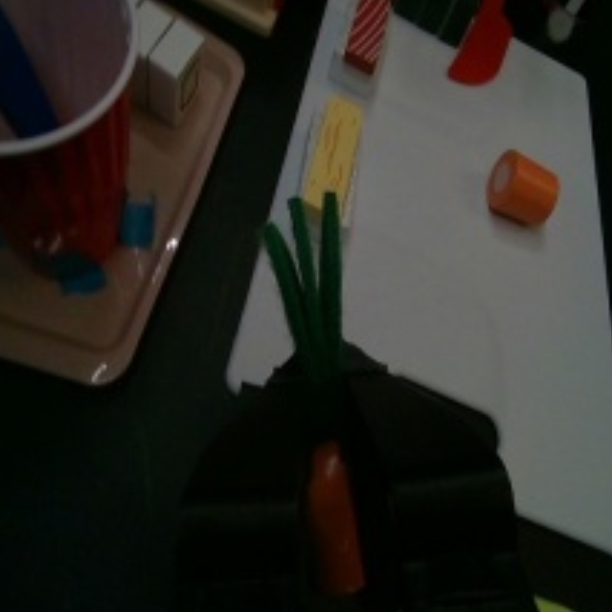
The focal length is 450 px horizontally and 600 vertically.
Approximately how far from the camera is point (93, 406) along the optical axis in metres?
0.238

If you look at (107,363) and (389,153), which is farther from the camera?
(389,153)

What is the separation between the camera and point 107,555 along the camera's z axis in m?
0.219

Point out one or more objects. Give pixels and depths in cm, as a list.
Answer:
- white cutting board [489,323]: 31.3 cm
- yellow block [337,150]: 28.5 cm
- wooden tray [116,308]: 25.5 cm

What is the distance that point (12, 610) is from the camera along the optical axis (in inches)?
8.04

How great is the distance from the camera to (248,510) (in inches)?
2.82

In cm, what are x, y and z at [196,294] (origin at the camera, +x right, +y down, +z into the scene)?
(-6.5, -0.5, 27.1)

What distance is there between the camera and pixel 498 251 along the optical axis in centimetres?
33.6

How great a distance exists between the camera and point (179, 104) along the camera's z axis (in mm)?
286

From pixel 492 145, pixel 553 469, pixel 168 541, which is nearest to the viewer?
pixel 168 541

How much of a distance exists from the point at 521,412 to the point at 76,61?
0.304m

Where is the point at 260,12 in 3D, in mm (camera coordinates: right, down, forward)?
(-35, -169, 341)

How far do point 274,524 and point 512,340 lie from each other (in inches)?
11.26

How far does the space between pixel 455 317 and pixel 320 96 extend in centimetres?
15.9

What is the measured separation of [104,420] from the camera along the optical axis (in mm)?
237

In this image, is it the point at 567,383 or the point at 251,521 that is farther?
the point at 567,383

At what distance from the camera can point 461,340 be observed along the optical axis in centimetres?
30.4

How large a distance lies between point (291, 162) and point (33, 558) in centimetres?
22.6
